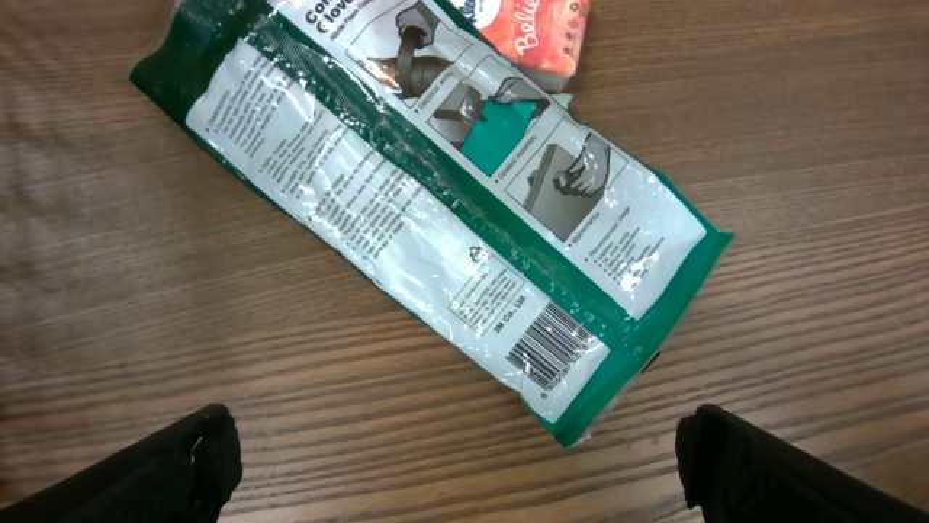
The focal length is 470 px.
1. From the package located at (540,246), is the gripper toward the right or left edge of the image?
left
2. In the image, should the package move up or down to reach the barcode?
down
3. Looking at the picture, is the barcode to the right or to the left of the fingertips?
right
